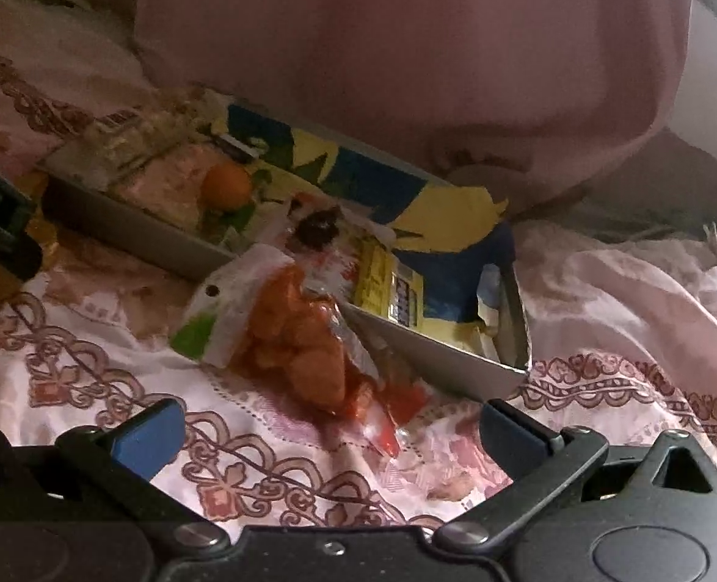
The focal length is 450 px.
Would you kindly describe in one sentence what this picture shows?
A robot gripper faces a patterned pink and white cloth, on which a shallow open box holds a round orange item and several packages, with a clear bag of orange pieces leaning against its front.
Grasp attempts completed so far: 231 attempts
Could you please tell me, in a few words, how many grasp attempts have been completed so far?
231 attempts
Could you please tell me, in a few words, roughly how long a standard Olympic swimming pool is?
About 50 metres
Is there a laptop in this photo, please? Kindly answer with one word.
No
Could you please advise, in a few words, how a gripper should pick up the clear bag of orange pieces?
Gently, without squeezing too hard
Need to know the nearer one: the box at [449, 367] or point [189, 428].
point [189, 428]
